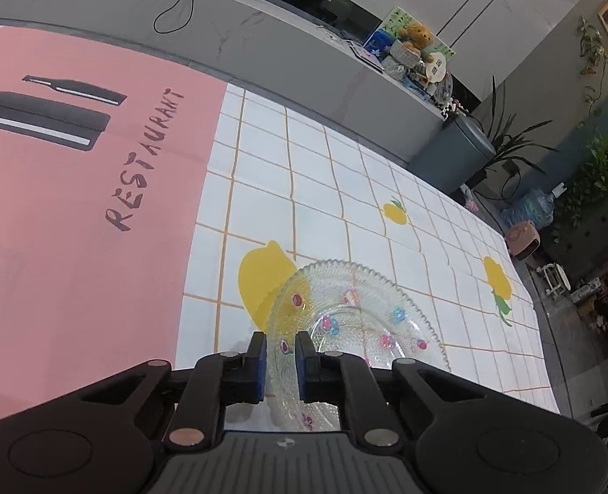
Q1. Could you estimate how far the point at (420, 15) is from the camera? Answer in centimeters.
A1. 113.3

Q2. Compute the depth of the point at (8, 263) in camera coordinates. Answer in centimeters.
A2. 11.2

Q3. does the camera sit more than 60 cm from the point at (479, 51)
(yes/no)
A3. Yes.

Q4. Distance, the point at (253, 277) to the point at (420, 15)? Answer in centimeters.
A4. 150.7

Q5. Tell me the distance from the viewpoint to the point at (137, 64). Answer in centimeters.
A5. 25.0

Q6. So how far away from us is the point at (253, 277) in this picture? Answer in centimeters.
A6. 19.0

Q7. How much distance separates the camera from the point at (88, 36)? Answer in centimeters.
A7. 83.4

Q8. Kindly provide the distance between the point at (8, 263) and the point at (479, 51). Answer in centimeters.
A8. 178.4

